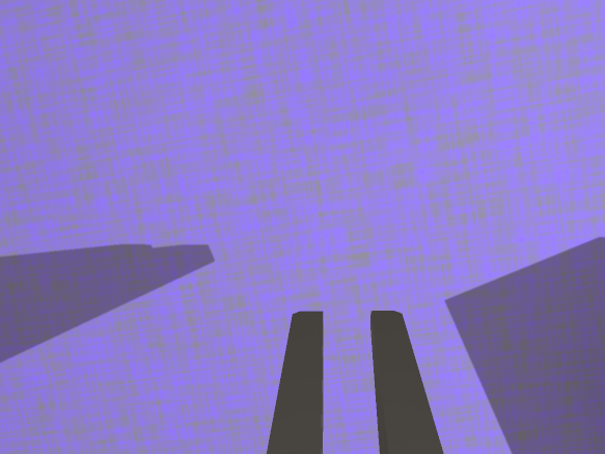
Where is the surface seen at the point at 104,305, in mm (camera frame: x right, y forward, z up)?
(-60, 191, -24)

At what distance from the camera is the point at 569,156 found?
0.171 metres

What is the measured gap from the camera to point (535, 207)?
17.4 cm

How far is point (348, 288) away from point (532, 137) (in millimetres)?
66

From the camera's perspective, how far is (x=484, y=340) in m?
0.182

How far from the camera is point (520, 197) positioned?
174 mm

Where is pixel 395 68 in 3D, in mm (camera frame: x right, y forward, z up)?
(25, 171, 43)

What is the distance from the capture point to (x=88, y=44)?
178mm

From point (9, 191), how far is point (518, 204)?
0.481 feet

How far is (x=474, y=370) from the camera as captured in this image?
0.601ft

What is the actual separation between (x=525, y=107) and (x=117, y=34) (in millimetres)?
114

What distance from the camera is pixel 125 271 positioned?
0.188m

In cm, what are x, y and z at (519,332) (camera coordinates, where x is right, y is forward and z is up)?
(6.2, 18.0, -3.0)

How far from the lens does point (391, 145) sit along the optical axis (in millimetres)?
175

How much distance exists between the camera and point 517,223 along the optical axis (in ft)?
0.575
